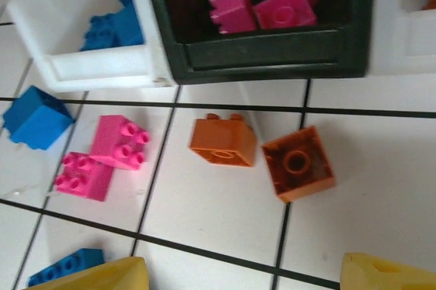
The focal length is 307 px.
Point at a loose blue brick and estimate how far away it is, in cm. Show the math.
Position in the image: (36, 117)
Endpoints: (15, 142), (55, 98)
Apparent size = sqrt((55 - 15)^2 + (142 - 98)^2) = 59 px
True size: about 4.9 cm
Depth = focal length * true size / apparent size = 307 * 4.9 / 59 = 25.5 cm
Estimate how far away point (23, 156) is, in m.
0.281
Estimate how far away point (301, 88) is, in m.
0.202
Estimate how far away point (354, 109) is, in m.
0.186
